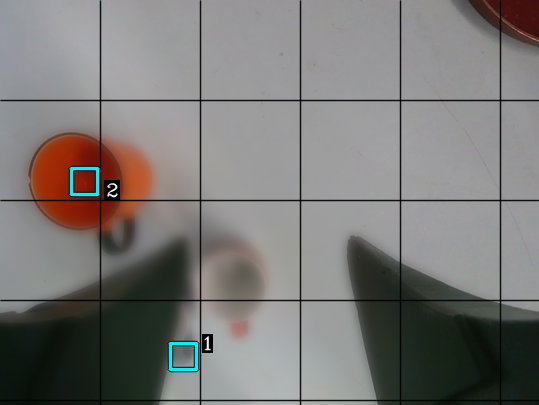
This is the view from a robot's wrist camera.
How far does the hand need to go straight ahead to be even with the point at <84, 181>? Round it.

7 inches or so.

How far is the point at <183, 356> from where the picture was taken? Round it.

It's 13 inches away.

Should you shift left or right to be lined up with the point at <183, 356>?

The point at <183, 356>? left.

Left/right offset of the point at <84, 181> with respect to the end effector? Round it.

8 inches to the left to line up with the point at <84, 181>.

